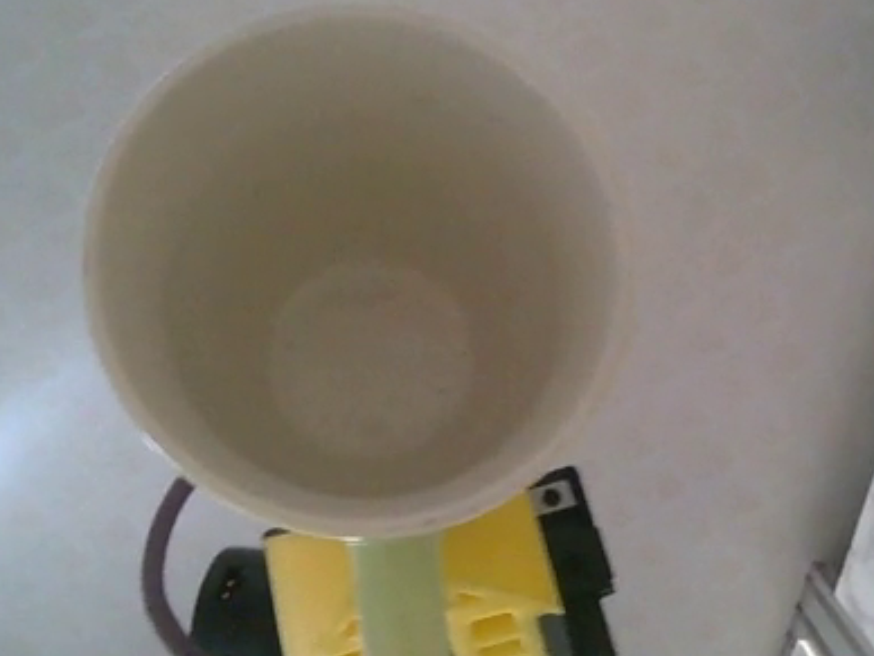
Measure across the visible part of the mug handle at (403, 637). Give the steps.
Real size ≈ 1.4 cm
Edge pixels: (360, 644), (447, 632)
Size in the image = √((447 − 360)² + (644 − 632)²) = 88 px
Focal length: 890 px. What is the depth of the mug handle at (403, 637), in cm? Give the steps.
Distance = focal length × real size ÷ size in the image = 890 × 1.4 ÷ 88 = 14.2 cm
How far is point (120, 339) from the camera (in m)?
0.126
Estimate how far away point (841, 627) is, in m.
0.731
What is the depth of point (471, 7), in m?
0.661
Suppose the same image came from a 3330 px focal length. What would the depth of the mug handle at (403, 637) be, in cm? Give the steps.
Distance = focal length × real size ÷ size in the image = 3330 × 1.4 ÷ 88 = 53.0 cm
